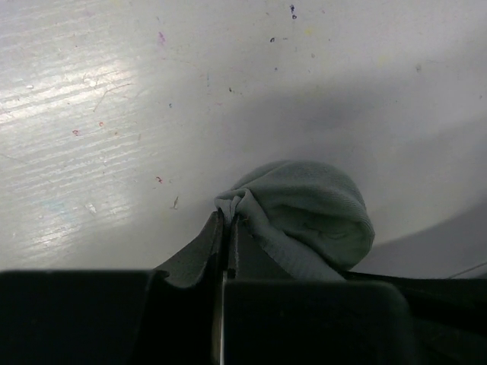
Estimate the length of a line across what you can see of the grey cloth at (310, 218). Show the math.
Real span ≈ 7.9 cm
Edge pixels: (251, 172), (361, 258)
Span in pixels = √((361 - 251)² + (258 - 172)²) = 140 px
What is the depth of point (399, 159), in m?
0.170
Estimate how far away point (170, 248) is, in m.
0.158
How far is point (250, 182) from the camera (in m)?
0.155
